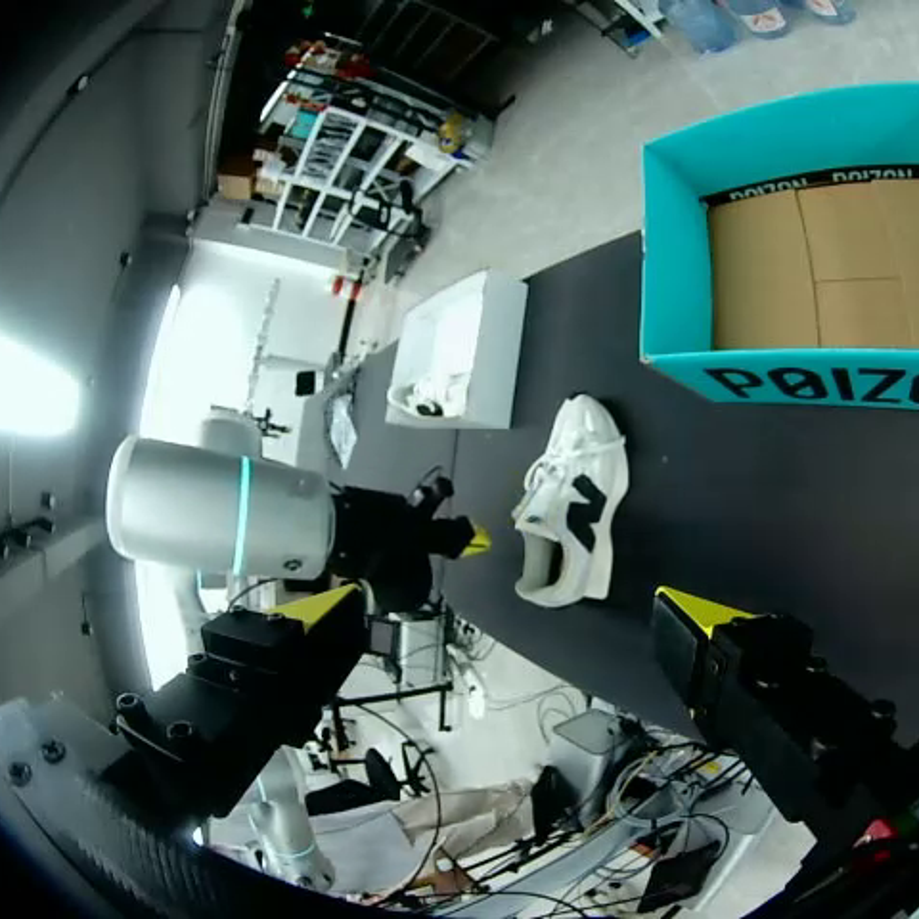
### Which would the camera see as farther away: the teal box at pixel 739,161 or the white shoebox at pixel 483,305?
The white shoebox.

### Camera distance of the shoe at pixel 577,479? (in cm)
50.6 cm.

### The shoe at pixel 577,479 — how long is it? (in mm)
279 mm.

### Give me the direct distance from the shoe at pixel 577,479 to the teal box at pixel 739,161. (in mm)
459 mm.

